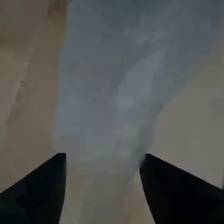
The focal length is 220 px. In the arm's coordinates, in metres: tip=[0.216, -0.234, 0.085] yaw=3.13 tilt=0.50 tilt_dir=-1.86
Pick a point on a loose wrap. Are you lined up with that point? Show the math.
Loose wrap: at (121, 102)
Where the gripper would land: (78, 158)
Offset right in the image ≈ 0.039 m
Offset up in the image ≈ 0.051 m
Image right, in the arm's axes = (cos(yaw), sin(yaw)) = (cos(3.13), sin(3.13)) = (-1.000, 0.012)
Image up, in the arm's axes = (-sin(yaw), cos(yaw)) = (-0.012, -1.000)
Move = offset right × image right + offset up × image up = 0.039 × (-1.000, 0.012) + 0.051 × (-0.012, -1.000) = (-0.040, -0.051) m
Goal = tip + move = (0.216, -0.234) + (-0.040, -0.051) = (0.176, -0.285) m
Length of the move = √((-0.040)² + (-0.051)²) = 0.065 m
Lined up (within 0.02 m)? 0.065 ≥ 0.02, so no
